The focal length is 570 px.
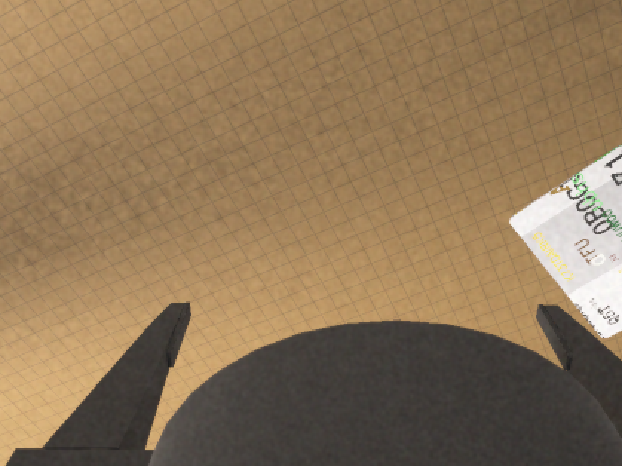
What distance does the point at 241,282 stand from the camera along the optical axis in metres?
0.261

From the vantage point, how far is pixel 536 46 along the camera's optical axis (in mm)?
207

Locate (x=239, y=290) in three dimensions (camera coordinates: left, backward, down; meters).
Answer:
(0.033, -0.263, 0.026)

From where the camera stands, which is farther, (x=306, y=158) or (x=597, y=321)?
(x=597, y=321)

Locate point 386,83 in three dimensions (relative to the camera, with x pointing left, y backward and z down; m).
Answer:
(-0.029, -0.215, -0.056)

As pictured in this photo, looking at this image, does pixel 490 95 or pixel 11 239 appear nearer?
pixel 490 95

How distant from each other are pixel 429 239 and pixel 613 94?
0.091m

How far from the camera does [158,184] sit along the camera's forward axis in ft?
0.779

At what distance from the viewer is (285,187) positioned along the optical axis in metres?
0.237

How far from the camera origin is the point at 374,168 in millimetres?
232

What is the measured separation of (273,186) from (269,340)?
8.3 cm

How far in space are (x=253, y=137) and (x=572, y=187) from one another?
13.2 cm

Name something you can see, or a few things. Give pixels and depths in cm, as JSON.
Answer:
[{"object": "card", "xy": [610, 242], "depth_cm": 24.7}]

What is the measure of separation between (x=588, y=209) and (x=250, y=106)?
147 millimetres

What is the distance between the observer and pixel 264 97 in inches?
8.59

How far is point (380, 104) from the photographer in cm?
21.9

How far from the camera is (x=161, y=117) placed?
22.3cm
